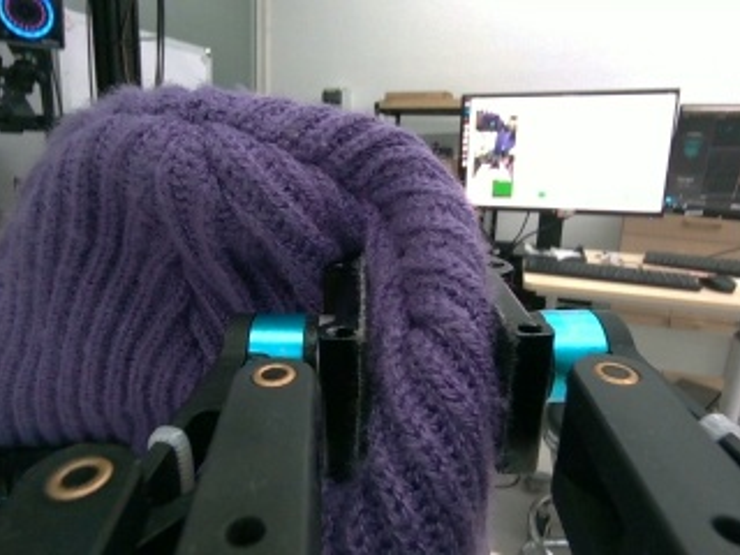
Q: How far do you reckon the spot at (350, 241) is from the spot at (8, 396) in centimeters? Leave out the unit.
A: 10.8
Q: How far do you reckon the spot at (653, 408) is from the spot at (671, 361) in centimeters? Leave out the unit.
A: 191.8
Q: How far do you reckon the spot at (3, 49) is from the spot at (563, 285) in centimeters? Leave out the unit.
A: 139.8
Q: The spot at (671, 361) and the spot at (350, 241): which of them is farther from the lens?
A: spot at (671, 361)
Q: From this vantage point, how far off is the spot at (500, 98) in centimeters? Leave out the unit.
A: 157.7
